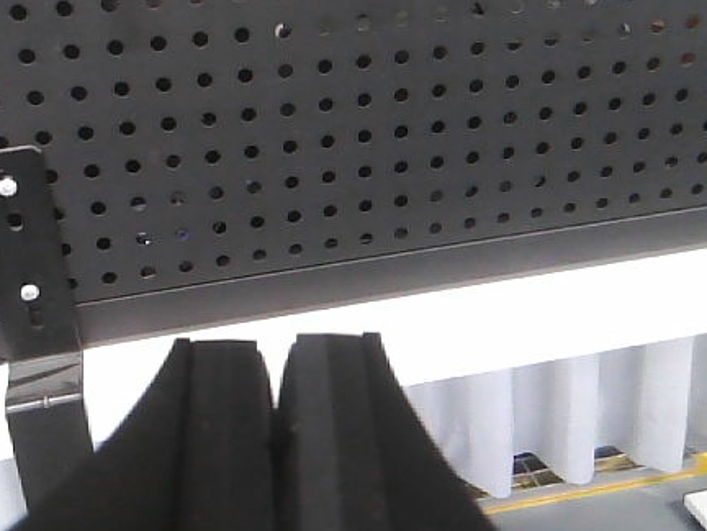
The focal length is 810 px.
<question>Please identify which of point x=553, y=438 and point x=326, y=279 is nearest the camera.</question>
<answer>Point x=326, y=279</answer>
<question>If I'm looking through this camera, how far away is point x=455, y=402, in mm?</question>
<answer>1363 millimeters</answer>
<question>What's the distance to point x=529, y=446 from the camera position, in mm?</question>
<answer>1477 millimeters</answer>
<question>Give me the direct distance from point x=691, y=164 to point x=553, y=438. Use mm.</question>
<answer>1115 millimeters</answer>
<question>Estimate the camera's range to point x=691, y=164. Use mm.</question>
<answer>391 millimeters</answer>
<question>How far off is point x=76, y=63 from whoever took this picture, in mm?</question>
<answer>292 millimeters</answer>
<question>What's the distance from my viewpoint to point x=549, y=125, in mm?</question>
<answer>360 millimeters</answer>
<question>If you stretched a string from point x=326, y=279 straight to point x=549, y=125, how long would it be, in mm?</question>
<answer>119 millimeters</answer>
